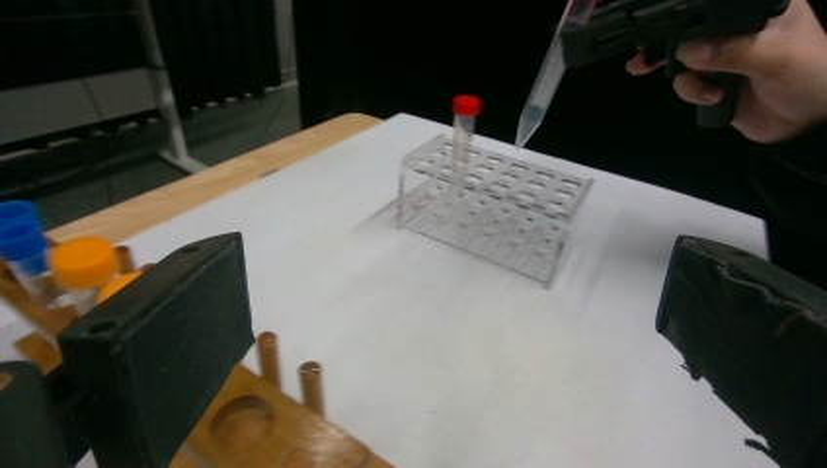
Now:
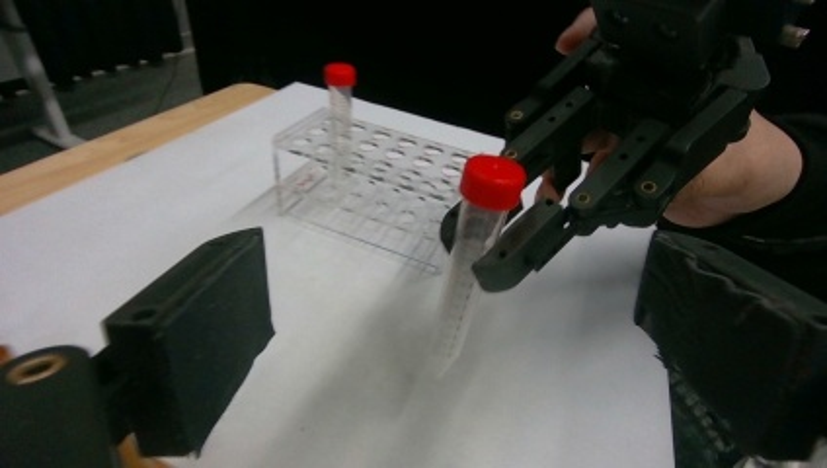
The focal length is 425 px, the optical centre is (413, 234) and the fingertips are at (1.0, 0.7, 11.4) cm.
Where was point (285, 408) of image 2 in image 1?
[415, 393]
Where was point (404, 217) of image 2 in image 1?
[515, 234]
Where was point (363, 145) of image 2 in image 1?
[479, 168]
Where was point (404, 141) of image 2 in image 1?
[516, 166]
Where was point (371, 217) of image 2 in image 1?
[484, 232]
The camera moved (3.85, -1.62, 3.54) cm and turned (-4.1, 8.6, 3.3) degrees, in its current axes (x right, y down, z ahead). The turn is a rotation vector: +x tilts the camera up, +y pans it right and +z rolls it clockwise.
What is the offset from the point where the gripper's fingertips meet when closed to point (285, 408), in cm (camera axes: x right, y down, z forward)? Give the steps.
Same point in image 1: (415, 393)
Lens distortion: small
Corrected for the turn = (415, 393) rotated by (4.1, -8.6, -3.3) degrees = (360, 362)
Disparity in x = 360 − 285 = 75 px
Pixels from centre = 360 − 413 = -53 px
Depth = (focal length × move right − pixels from centre × move ahead) / disparity = (425 × 3.85 − (-53) × 3.54) / 75 = (1636.25 − (-187.62)) / 75 = 1823.87 / 75 = 24.3 cm
Right of the camera = (x − centre x) × depth / focal length = (285 − 413) × 24.3 / 425 = -7.3 cm
Down from the camera = (y − centre y) × depth / focal length = (408 − 234) × 24.3 / 425 = 9.9 cm
Offset = (right, down, depth) − fingertips = (-7.3, 9.9, 24.3) − (1.0, 0.7, 11.4) = (-8.3, 9.2, 12.9) cm
Between the fingers? no
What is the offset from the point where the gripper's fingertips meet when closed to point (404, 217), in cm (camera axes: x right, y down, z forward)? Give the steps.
Same point in image 1: (515, 234)
Lens distortion: small
Corrected for the turn = (515, 234) rotated by (4.1, -8.6, -3.3) degrees = (449, 200)
Disparity in x = 449 − 404 = 45 px
Pixels from centre = 449 − 413 = 36 px
Depth = (focal length × move right − pixels from centre × move ahead) / disparity = (425 × 3.85 − 36 × 3.54) / 45 = (1636.25 − 127.44) / 45 = 1508.81 / 45 = 33.5 cm
Right of the camera = (x − centre x) × depth / focal length = (404 − 413) × 33.5 / 425 = -0.7 cm
Down from the camera = (y − centre y) × depth / focal length = (217 − 234) × 33.5 / 425 = -1.3 cm
Offset = (right, down, depth) − fingertips = (-0.7, -1.3, 33.5) − (1.0, 0.7, 11.4) = (-1.7, -2.0, 22.1) cm
Between the fingers? no
